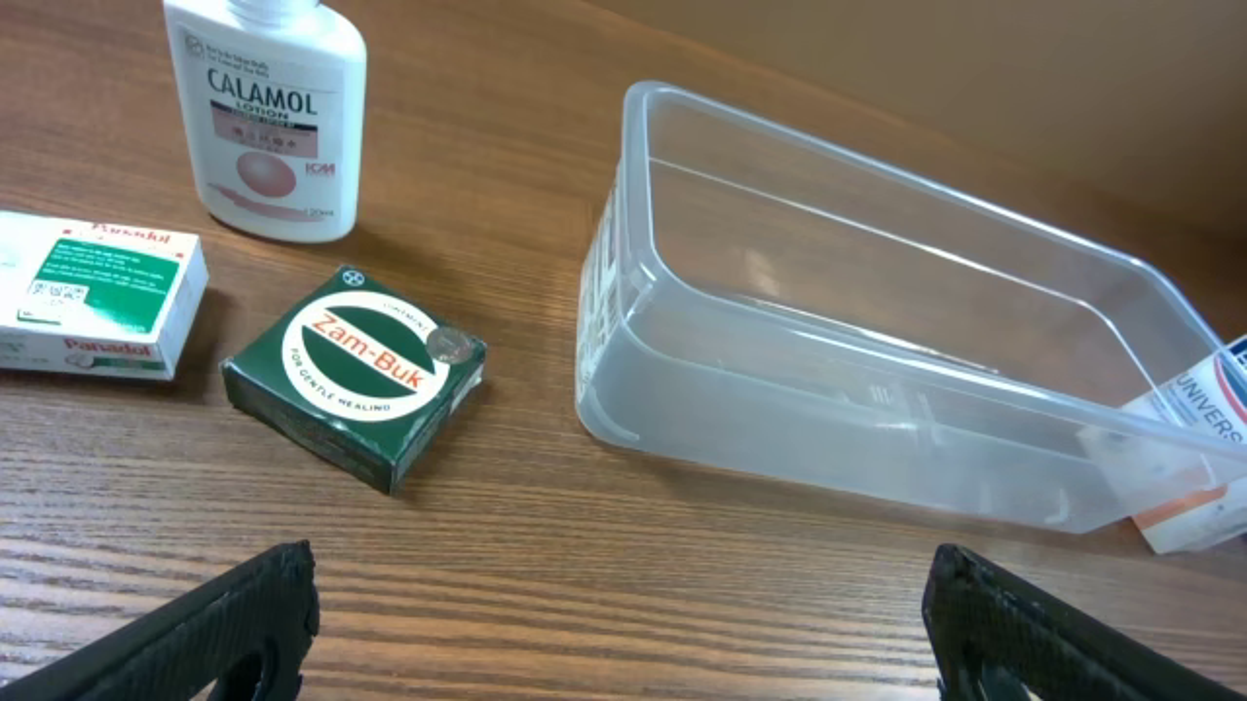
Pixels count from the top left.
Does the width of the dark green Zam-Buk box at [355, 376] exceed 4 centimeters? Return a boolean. true
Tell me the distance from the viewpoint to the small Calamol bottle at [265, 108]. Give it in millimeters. 221 millimeters
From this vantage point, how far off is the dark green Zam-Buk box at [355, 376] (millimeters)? 216 millimeters
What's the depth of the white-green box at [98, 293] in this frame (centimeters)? 19.8 centimeters
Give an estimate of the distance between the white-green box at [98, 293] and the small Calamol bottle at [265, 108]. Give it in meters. 0.082 meters
